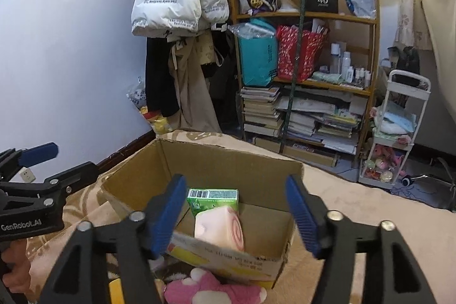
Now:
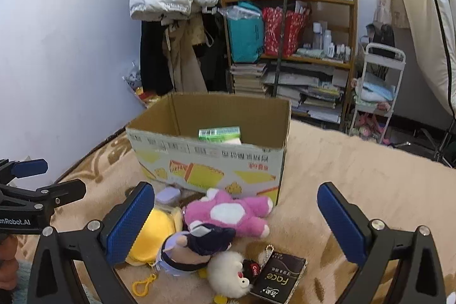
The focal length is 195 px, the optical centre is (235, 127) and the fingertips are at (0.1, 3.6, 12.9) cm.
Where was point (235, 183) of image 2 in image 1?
[224, 270]
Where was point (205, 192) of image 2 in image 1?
[190, 270]
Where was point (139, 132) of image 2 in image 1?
[114, 198]
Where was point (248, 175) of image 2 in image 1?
[238, 269]
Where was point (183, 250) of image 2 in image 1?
out of view
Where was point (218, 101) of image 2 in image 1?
[214, 155]
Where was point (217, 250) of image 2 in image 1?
out of view
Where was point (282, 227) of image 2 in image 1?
out of view
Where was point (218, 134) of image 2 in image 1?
[211, 198]
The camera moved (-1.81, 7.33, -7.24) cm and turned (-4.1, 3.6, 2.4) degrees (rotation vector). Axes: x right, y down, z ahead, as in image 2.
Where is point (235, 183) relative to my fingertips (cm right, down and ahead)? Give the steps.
Same point in image 1: (224, 270)
Lens distortion: too large to triangulate
Depth by eye ≈ 26.2 cm
Right of the camera ≈ 0.0 cm
Down from the camera ≈ 7.8 cm
Offset = (right, down, depth) - fingertips = (0.0, 7.8, 26.2) - (0.1, 3.6, 12.9) = (-0.1, 4.2, 13.3) cm
Between the fingers? no
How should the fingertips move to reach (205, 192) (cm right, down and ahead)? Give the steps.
Same point in image 1: (190, 270)
Lens distortion: too large to triangulate
Depth by eye ≈ 29.8 cm
Right of the camera ≈ -4.9 cm
Down from the camera ≈ 10.4 cm
Offset = (right, down, depth) - fingertips = (-4.9, 10.4, 29.8) - (0.1, 3.6, 12.9) = (-5.0, 6.8, 16.9) cm
Between the fingers? no
